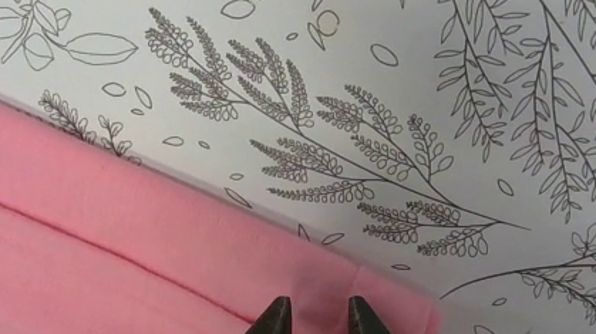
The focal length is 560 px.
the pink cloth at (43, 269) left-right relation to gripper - left
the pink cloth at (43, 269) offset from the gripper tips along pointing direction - 2 cm
